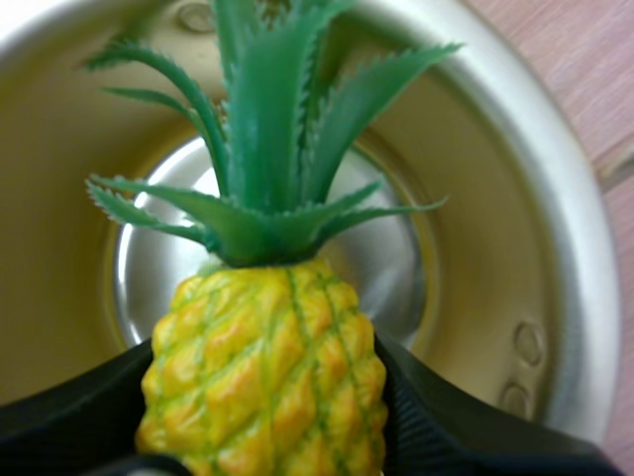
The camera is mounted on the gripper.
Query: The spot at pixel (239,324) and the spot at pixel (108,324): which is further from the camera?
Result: The spot at pixel (108,324)
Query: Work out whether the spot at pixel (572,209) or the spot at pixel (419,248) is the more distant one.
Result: The spot at pixel (419,248)
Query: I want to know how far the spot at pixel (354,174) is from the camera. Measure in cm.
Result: 14.7 centimetres
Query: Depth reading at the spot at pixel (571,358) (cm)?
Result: 7.5 centimetres
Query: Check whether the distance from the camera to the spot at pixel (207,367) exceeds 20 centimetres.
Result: No
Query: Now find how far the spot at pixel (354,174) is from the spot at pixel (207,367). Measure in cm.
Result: 9.4 centimetres
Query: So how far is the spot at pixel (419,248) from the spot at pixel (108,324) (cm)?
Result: 12.9 centimetres
